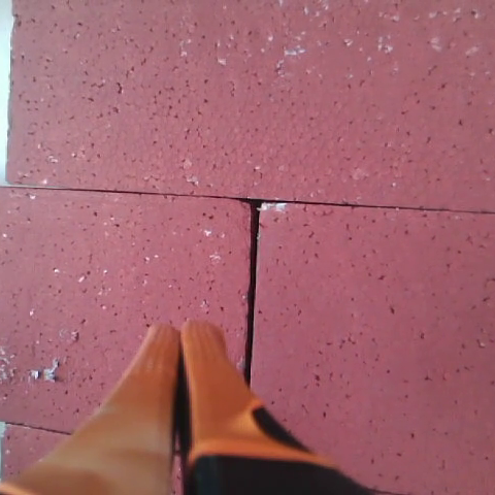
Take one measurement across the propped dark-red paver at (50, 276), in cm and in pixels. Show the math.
True size ≈ 12.0 cm
Endpoints: (44, 427), (54, 190)
Size in pixels = √((54 − 44)² + (427 − 190)²) = 237 px
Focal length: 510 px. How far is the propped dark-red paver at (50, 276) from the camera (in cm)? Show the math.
Depth = focal length × true size ÷ size in pixels = 510 × 12.0 ÷ 237 = 25.8 cm
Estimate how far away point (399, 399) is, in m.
0.214
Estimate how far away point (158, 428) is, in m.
0.074
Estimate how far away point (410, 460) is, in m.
0.215
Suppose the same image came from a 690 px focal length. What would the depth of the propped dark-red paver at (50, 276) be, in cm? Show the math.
Depth = focal length × true size ÷ size in pixels = 690 × 12.0 ÷ 237 = 34.9 cm
